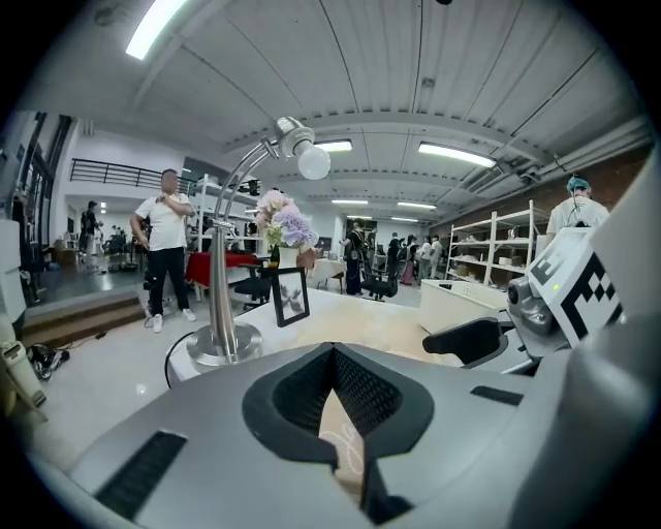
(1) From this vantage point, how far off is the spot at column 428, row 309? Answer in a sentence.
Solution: The spot at column 428, row 309 has a depth from the camera of 408 mm.
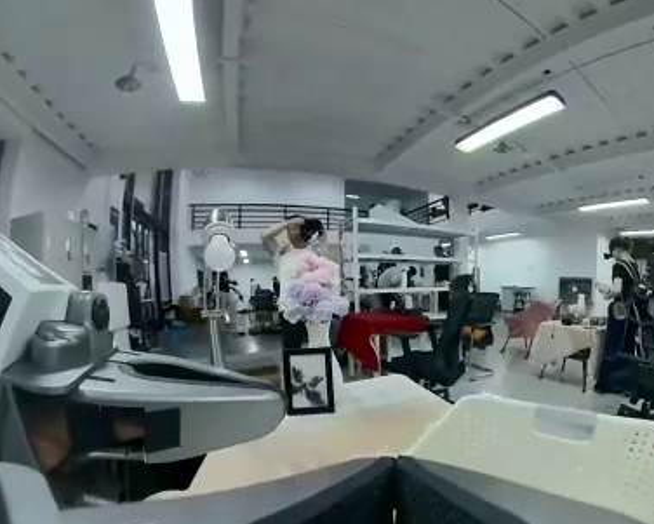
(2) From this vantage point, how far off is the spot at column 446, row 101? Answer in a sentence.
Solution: The spot at column 446, row 101 has a depth from the camera of 2382 mm.
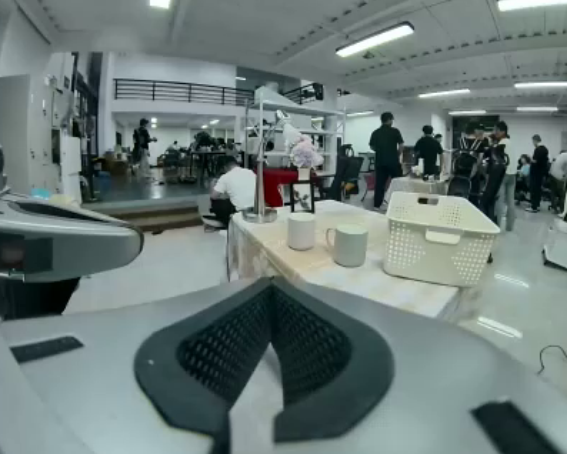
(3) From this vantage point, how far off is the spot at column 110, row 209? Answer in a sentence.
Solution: The spot at column 110, row 209 has a depth from the camera of 2568 mm.
